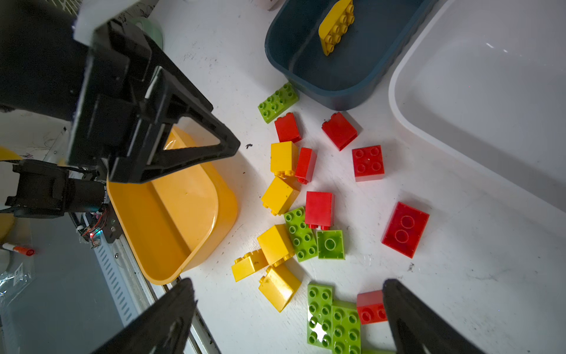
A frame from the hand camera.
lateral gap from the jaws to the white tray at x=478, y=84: right 0.227 m
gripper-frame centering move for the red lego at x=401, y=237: right 0.131 m, down 0.068 m
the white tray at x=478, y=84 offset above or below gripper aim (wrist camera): up 0.074 m
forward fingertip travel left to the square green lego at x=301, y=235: 0.146 m
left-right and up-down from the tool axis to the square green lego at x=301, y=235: right 0.024 m, down 0.100 m
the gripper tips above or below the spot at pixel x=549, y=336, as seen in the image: above
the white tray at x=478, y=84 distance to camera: 0.232 m
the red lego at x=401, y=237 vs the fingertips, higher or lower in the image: higher
